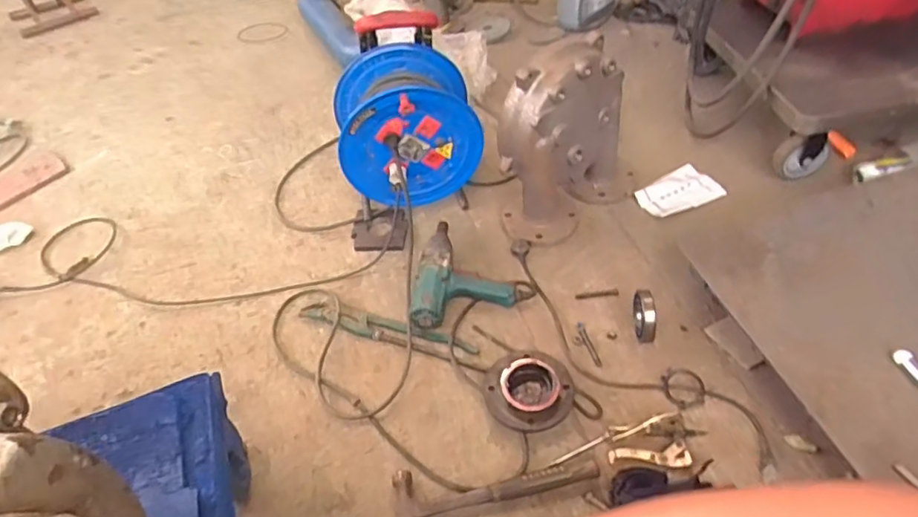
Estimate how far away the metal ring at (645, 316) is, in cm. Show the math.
Opposite edges: (643, 289), (645, 343)
Actual size ≈ 9.9 cm
Size in pixels = √((645 - 643)² + (343 - 289)²) = 54 px
Focal length ≈ 580 px
Depth = focal length · actual size / size in pixels = 580 · 9.9 / 54 = 106.3 cm
